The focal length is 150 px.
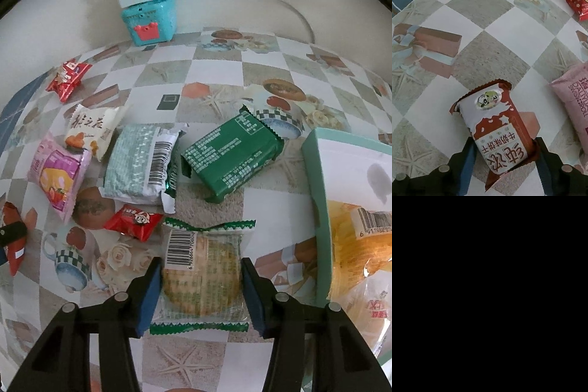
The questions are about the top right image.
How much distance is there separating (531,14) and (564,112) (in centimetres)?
13.0

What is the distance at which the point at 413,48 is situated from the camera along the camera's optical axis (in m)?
0.141

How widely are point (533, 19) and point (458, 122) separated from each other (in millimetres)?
153

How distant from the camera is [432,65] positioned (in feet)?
0.459

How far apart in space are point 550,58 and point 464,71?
98 mm

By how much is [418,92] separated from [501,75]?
8.4 cm

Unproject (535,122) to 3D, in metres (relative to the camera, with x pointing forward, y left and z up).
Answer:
(0.141, -0.045, -0.024)

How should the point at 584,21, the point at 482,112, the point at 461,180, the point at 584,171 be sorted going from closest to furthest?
the point at 461,180, the point at 482,112, the point at 584,171, the point at 584,21

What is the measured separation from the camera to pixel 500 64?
148 millimetres

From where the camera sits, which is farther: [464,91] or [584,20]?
[584,20]

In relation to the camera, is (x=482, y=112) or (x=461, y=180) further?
(x=482, y=112)

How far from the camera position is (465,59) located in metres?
0.145

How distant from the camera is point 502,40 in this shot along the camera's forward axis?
0.154 meters

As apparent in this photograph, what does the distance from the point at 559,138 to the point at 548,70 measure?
2.94 inches

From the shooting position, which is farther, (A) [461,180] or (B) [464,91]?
(B) [464,91]

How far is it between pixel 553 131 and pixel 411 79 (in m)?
0.156

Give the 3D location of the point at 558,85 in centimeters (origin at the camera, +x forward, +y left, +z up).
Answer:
(13.2, -6.6, 1.3)

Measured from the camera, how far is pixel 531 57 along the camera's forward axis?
0.505ft

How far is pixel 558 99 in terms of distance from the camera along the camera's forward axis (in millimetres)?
149

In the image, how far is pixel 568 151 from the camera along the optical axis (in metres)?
0.140

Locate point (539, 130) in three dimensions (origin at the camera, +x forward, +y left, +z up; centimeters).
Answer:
(14.0, -5.0, -3.2)

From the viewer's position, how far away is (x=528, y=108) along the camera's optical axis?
14.3cm

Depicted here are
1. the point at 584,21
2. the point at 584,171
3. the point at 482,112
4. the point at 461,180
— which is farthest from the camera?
the point at 584,21
